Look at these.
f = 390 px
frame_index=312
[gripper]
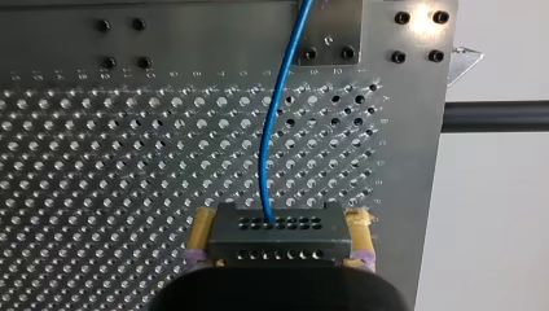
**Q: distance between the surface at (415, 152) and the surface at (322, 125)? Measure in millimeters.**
87 mm.

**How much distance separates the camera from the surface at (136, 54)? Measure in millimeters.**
330 mm.

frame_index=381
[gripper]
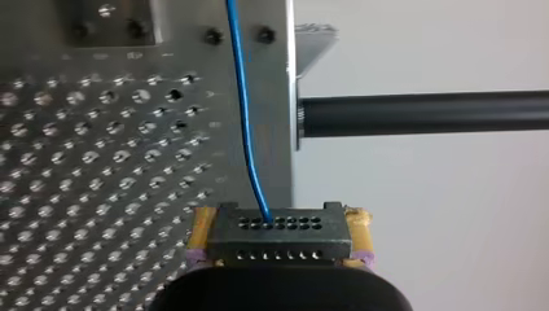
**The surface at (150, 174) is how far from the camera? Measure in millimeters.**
262 mm.

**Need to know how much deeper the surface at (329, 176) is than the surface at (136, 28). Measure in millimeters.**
106 mm.

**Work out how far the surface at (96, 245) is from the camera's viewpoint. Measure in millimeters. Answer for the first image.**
406 mm.

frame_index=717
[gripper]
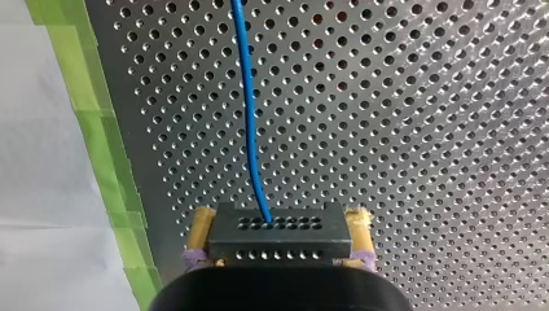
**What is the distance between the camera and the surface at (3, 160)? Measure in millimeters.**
429 mm.

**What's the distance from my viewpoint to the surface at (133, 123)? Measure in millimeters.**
387 mm.

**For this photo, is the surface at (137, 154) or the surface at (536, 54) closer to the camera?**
The surface at (536, 54).

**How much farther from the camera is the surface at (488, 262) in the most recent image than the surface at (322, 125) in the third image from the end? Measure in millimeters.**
119 mm.

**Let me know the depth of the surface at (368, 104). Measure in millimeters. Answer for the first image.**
337 mm.

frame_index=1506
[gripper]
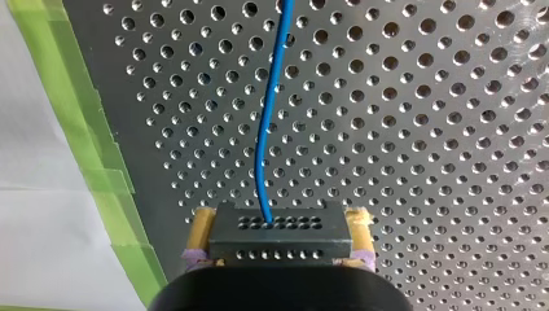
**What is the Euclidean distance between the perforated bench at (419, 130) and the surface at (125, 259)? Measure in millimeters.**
307 mm.

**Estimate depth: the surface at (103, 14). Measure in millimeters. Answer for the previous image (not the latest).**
331 mm.

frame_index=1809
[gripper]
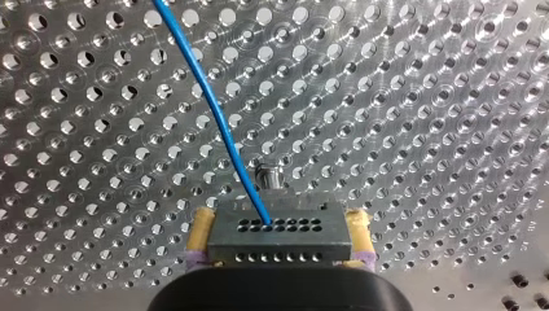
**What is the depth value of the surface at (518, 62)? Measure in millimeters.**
236 mm.

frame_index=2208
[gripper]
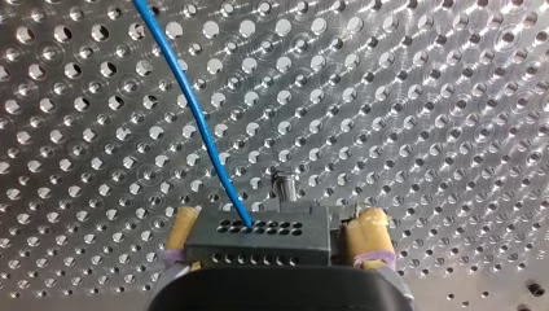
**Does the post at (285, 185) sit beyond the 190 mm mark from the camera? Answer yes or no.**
Yes.

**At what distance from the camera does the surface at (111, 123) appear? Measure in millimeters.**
238 mm.

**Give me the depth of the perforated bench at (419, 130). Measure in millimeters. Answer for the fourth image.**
260 mm.

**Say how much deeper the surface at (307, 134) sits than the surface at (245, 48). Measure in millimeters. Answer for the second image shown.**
52 mm.

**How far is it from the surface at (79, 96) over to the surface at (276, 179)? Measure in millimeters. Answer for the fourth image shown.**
157 mm.

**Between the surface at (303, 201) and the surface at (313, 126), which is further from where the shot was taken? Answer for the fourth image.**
The surface at (303, 201).

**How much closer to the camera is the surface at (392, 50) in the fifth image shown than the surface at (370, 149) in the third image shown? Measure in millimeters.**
165 mm.

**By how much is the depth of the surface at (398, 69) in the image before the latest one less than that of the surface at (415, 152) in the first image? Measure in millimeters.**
119 mm.

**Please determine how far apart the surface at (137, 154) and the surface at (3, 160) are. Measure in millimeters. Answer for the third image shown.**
158 mm.

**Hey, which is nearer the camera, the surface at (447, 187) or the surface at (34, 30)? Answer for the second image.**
The surface at (34, 30).

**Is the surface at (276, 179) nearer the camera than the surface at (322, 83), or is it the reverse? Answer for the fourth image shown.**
The surface at (322, 83).

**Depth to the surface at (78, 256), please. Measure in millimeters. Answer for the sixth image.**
286 mm.

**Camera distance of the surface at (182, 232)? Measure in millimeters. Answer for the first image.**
396 mm.

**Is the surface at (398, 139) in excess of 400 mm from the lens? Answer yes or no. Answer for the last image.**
No.

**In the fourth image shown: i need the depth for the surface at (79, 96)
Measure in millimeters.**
286 mm.

